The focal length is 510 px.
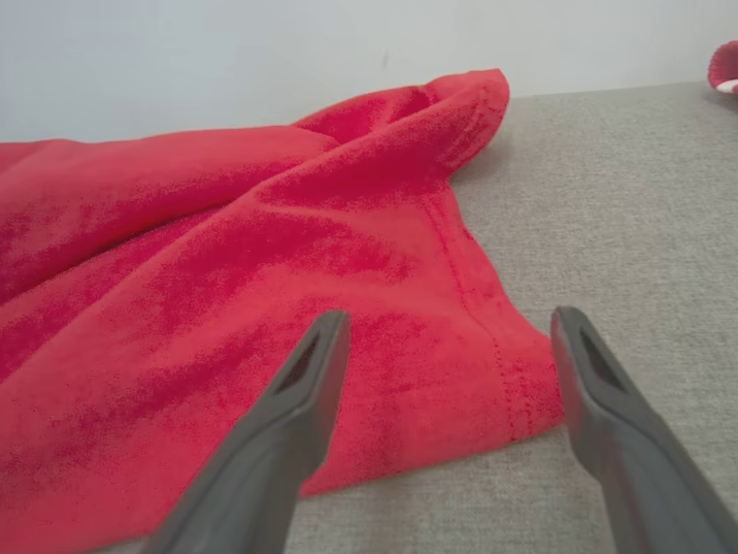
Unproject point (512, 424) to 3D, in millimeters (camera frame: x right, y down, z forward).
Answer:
(43, 45, 145)

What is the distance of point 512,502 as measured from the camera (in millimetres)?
127

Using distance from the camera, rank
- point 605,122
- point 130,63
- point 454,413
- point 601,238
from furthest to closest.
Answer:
point 130,63
point 605,122
point 601,238
point 454,413

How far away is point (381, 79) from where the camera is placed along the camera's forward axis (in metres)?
0.55

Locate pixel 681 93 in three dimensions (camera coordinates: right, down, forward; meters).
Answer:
(0.214, -0.128, 0.319)

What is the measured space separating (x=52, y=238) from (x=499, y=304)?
16.9 centimetres

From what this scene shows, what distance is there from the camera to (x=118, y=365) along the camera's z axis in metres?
0.18

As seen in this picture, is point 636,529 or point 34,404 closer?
point 636,529

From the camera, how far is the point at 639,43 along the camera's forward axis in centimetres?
46.1

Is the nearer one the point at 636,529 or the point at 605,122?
the point at 636,529

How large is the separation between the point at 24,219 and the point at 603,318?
0.705 feet

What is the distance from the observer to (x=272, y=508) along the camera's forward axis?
7.5 centimetres

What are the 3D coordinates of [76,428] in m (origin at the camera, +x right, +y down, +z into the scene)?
(-0.087, 0.046, 0.168)

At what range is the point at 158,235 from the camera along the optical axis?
0.722 ft

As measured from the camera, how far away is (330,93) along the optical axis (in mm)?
566

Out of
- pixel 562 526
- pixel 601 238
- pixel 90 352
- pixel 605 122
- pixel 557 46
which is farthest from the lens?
pixel 557 46

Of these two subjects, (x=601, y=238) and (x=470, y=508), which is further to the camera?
(x=601, y=238)

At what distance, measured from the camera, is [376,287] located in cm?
18.9

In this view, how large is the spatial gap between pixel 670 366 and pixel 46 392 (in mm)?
196

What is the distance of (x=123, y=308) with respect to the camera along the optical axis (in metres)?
0.19

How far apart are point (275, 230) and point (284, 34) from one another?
41.2 cm

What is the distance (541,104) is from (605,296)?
0.712ft

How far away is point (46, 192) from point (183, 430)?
0.11 meters
